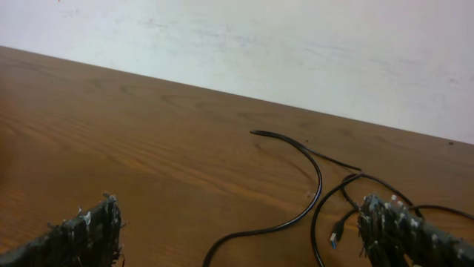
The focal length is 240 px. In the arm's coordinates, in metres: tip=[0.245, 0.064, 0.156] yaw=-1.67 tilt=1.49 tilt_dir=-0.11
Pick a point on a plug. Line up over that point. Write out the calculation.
Plug: at (335, 239)
Spot straight below the gripper: below the picture
Offset right in the picture ≈ 0.135 m
Offset up in the picture ≈ 0.122 m
Picture right, in the arm's axes = (cos(yaw), sin(yaw)) = (cos(-1.67), sin(-1.67)) = (-0.099, -0.995)
Picture up, in the arm's axes = (-sin(yaw), cos(yaw)) = (0.995, -0.099)
Move = offset right × picture right + offset up × picture up = 0.135 × (-0.099, -0.995) + 0.122 × (0.995, -0.099) = (0.108, -0.146) m
Goal = tip + move = (0.245, 0.064) + (0.108, -0.146) = (0.353, -0.082) m
Length of the move = √(0.108² + (-0.146)²) = 0.182 m
Lined up before moving (within 0.02 m)? 0.182 ≥ 0.02, so no
